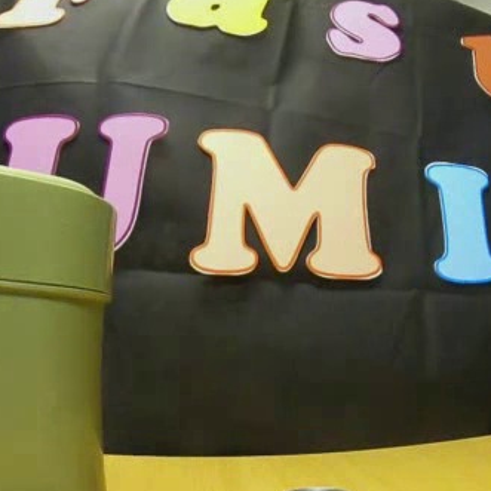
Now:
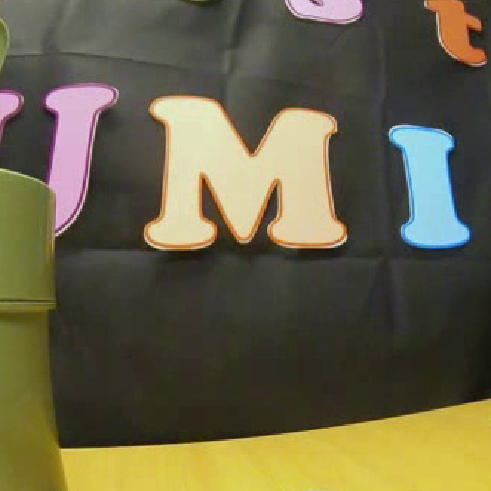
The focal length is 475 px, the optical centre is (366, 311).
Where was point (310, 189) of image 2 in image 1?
[348, 222]
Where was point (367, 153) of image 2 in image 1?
[404, 189]
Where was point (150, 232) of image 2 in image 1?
[195, 257]
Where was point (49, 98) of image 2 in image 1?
[103, 125]
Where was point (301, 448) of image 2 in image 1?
[326, 467]
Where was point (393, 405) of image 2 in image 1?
[421, 433]
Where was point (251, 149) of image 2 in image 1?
[293, 182]
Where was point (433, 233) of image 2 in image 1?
[466, 269]
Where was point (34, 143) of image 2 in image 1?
[89, 167]
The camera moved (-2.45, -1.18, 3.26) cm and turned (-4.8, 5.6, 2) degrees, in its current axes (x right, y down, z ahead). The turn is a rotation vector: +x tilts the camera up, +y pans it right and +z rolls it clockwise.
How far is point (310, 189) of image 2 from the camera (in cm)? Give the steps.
In image 1: (348, 222)
Lens distortion: too large to triangulate
Depth by eye ≈ 77.2 cm
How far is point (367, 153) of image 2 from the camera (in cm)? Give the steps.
In image 1: (404, 189)
Lens distortion: too large to triangulate
Depth by eye ≈ 83.0 cm
